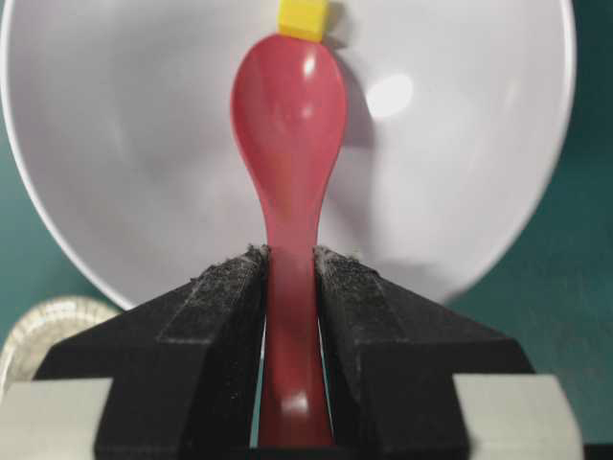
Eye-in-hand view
* **nearest to cam (point (40,415)|the yellow hexagonal prism block at (304,19)):** point (40,415)
* **point (128,291) observed depth:** 7 inches
* **the bowl at (460,192) depth:** 7 inches
* **point (438,394) vs point (38,307) nearer camera:** point (438,394)
* **point (592,393) z-depth:** 9 inches
* **measured distance the yellow hexagonal prism block at (304,19) to the bowl at (460,192):** 3 inches
* **point (610,30) camera range:** 8 inches
